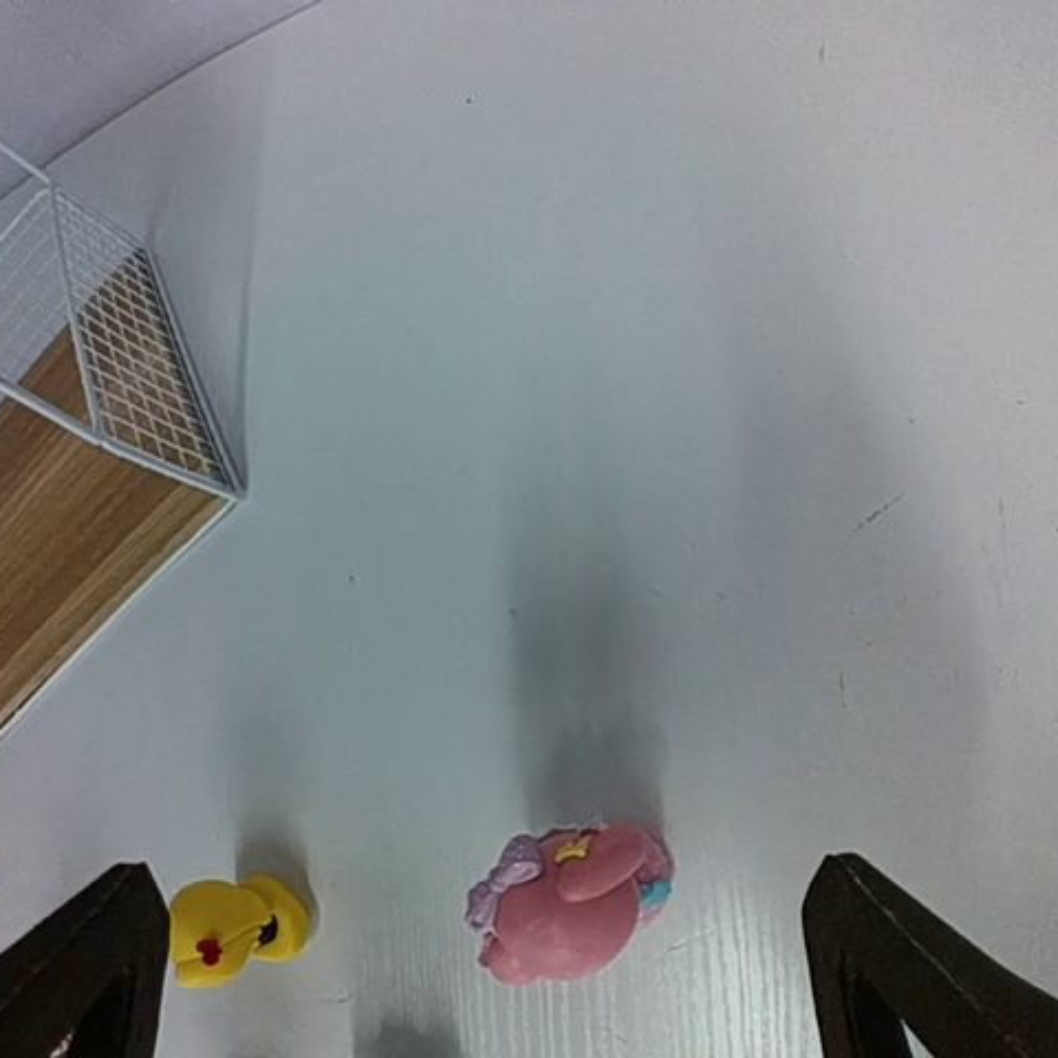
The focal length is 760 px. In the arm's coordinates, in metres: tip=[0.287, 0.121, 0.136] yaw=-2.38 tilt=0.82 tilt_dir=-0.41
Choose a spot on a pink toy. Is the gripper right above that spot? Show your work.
Pink toy: at (565, 898)
Where the gripper would land: (637, 830)
Error right in the image ≈ -0.016 m
Error up in the image ≈ -0.015 m
Image right, in the arm's axes = (cos(yaw), sin(yaw)) = (cos(-2.38), sin(-2.38)) = (-0.724, -0.690)
Image up, in the arm's axes = (-sin(yaw), cos(yaw)) = (0.690, -0.724)
Move = error right × image right + error up × image up = -0.016 × (-0.724, -0.690) + (-0.015) × (0.690, -0.724) = (0.001, 0.022) m
Target = tip + move = (0.287, 0.121) + (0.001, 0.022) = (0.288, 0.143) m
Length of the move = √(0.001² + 0.022²) = 0.022 m
Lined up (within 0.02 m)? 0.022 ≥ 0.02, so no
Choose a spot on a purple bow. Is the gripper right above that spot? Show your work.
Purple bow: at (521, 860)
Where the gripper would land: (637, 830)
Error right in the image ≈ -0.028 m
Error up in the image ≈ -0.006 m
Image right, in the arm's axes = (cos(yaw), sin(yaw)) = (cos(-2.38), sin(-2.38)) = (-0.724, -0.690)
Image up, in the arm's axes = (-sin(yaw), cos(yaw)) = (0.690, -0.724)
Move = error right × image right + error up × image up = -0.028 × (-0.724, -0.690) + (-0.006) × (0.690, -0.724) = (0.016, 0.024) m
Target = tip + move = (0.287, 0.121) + (0.016, 0.024) = (0.303, 0.145) m
Length of the move = √(0.016² + 0.024²) = 0.029 m
Lined up (within 0.02 m)? 0.029 ≥ 0.02, so no
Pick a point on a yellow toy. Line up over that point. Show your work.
Yellow toy: at (228, 924)
Where the gripper would land: (637, 830)
Error right in the image ≈ -0.137 m
Error up in the image ≈ -0.041 m
Image right, in the arm's axes = (cos(yaw), sin(yaw)) = (cos(-2.38), sin(-2.38)) = (-0.724, -0.690)
Image up, in the arm's axes = (-sin(yaw), cos(yaw)) = (0.690, -0.724)
Move = error right × image right + error up × image up = -0.137 × (-0.724, -0.690) + (-0.041) × (0.690, -0.724) = (0.071, 0.124) m
Target = tip + move = (0.287, 0.121) + (0.071, 0.124) = (0.358, 0.245) m
Length of the move = √(0.071² + 0.124²) = 0.143 m
Lined up before the move (within 0.02 m)? 0.143 ≥ 0.02, so no
